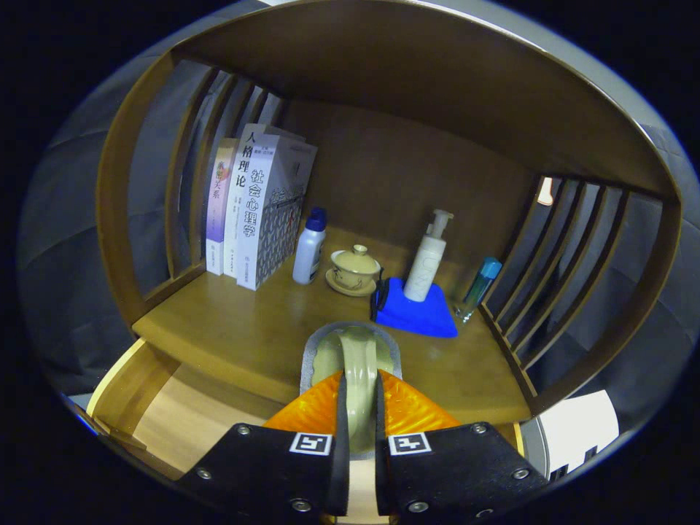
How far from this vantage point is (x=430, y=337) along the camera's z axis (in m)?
0.33

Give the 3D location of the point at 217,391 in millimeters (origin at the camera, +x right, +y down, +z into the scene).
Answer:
(-143, 154, 188)

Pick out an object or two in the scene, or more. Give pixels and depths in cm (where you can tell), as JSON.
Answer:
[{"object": "pump bottle", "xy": [427, 258], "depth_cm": 37.7}, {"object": "saucer", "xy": [348, 289], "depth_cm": 38.1}, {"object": "countertop stand upright books", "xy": [259, 211], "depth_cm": 28.2}, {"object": "wooden countertop", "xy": [231, 327], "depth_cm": 25.8}, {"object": "drawer", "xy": [122, 378]}, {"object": "blue cap", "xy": [316, 220], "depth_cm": 34.7}]

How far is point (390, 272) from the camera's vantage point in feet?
1.59

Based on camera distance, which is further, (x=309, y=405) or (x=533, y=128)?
(x=533, y=128)

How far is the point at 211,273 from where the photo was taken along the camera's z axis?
0.34 metres

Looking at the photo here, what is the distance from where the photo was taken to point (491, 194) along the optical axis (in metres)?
0.39

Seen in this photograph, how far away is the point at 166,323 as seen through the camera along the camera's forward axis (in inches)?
8.70

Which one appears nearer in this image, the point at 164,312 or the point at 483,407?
the point at 483,407

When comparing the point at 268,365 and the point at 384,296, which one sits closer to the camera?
the point at 268,365

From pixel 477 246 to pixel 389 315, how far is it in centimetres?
26.0

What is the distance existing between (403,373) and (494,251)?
352 mm

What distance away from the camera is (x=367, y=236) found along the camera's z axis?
463 mm

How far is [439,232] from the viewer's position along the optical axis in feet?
1.25

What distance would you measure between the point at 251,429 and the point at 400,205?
435 mm

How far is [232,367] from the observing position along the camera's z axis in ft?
0.67

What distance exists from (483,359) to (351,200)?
390 millimetres

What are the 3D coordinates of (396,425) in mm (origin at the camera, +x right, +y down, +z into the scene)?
(17, 73, 72)
